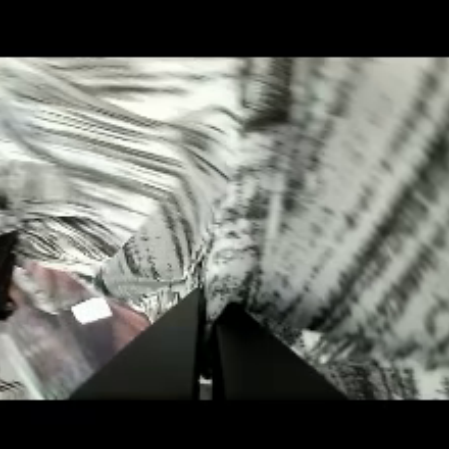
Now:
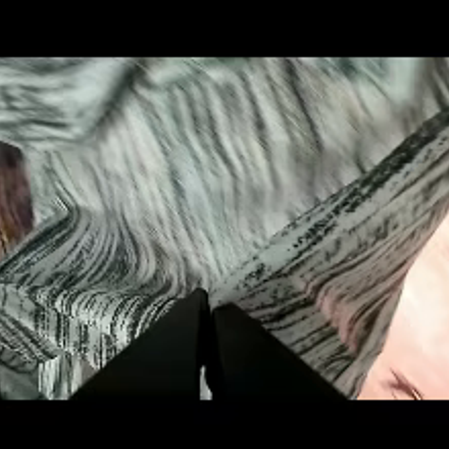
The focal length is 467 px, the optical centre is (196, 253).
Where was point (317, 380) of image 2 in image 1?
on the gripper
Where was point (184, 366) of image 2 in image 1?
on the gripper
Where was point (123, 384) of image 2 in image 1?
on the gripper
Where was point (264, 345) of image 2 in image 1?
on the gripper
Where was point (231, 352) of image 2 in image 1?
on the gripper
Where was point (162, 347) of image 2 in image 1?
on the gripper
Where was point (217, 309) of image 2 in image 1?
on the gripper
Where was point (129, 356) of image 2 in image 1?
on the gripper
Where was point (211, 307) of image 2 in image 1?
on the gripper
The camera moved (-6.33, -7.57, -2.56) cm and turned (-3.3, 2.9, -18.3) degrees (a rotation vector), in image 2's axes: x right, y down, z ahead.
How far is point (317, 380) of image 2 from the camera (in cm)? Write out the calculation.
Match in image 1: it moves with the camera, so can't triangulate
Depth by eye ≈ 10.0 cm
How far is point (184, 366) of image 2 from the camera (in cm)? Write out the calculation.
Match in image 1: it moves with the camera, so can't triangulate
Depth by eye ≈ 10.6 cm
